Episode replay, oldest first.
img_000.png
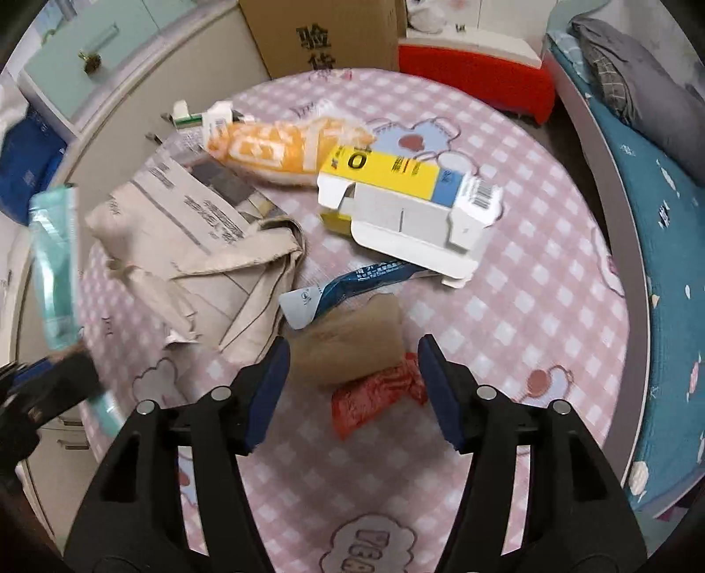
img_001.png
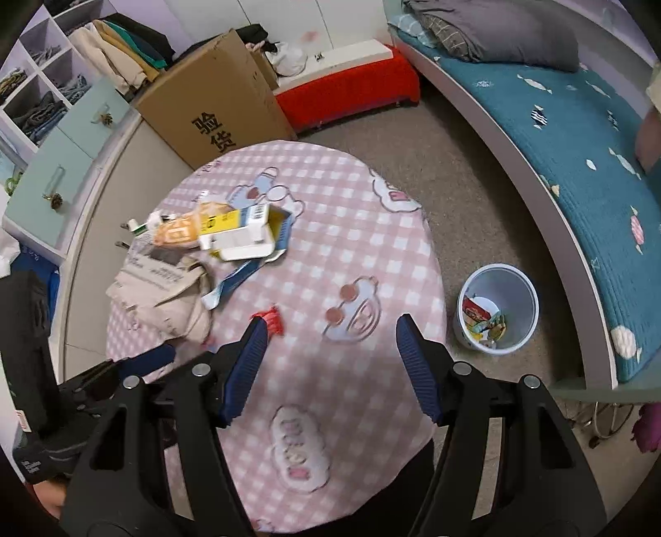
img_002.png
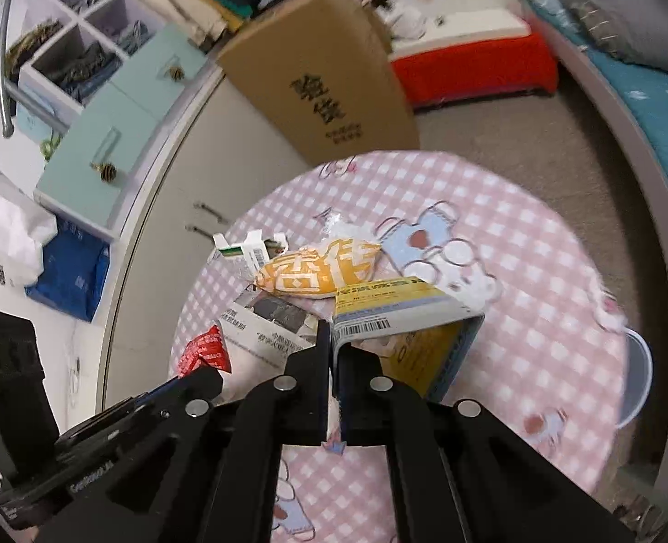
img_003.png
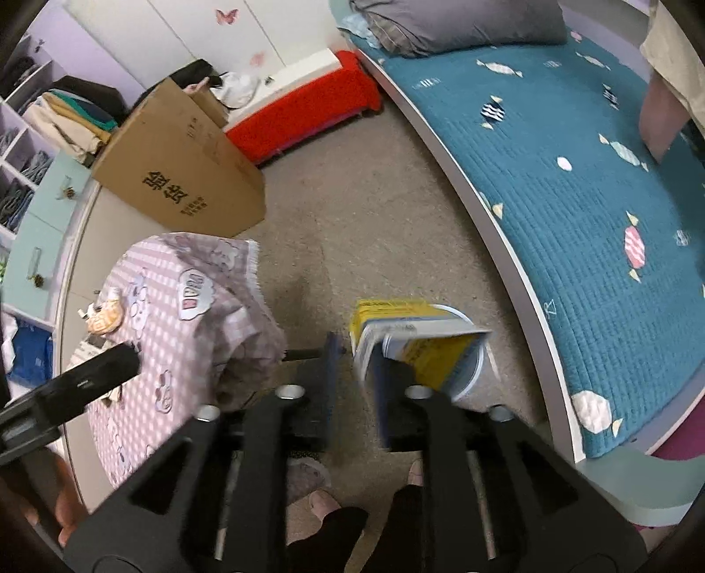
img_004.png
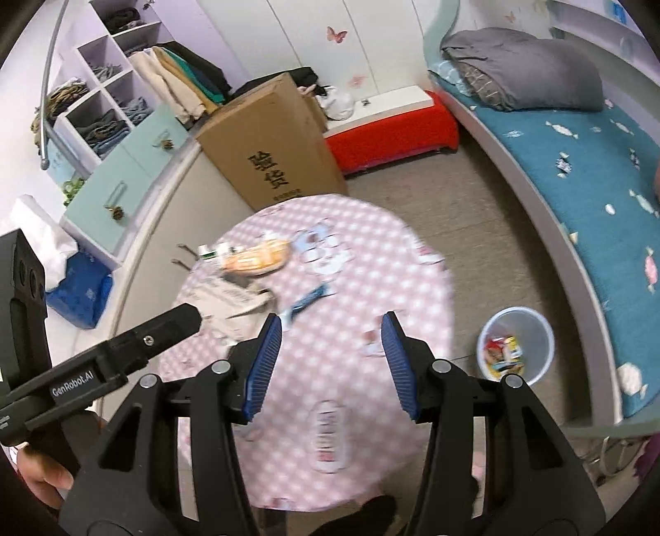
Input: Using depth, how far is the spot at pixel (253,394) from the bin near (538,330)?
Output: The distance is about 83.8 cm.
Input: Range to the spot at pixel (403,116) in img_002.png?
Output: Estimated at 90.5 cm.
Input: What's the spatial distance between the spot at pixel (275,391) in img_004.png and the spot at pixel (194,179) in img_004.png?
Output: Best guess: 95.8 cm.
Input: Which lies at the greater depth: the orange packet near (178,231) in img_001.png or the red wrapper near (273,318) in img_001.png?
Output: Farther: the orange packet
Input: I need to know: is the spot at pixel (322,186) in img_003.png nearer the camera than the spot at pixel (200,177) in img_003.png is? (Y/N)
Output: N.
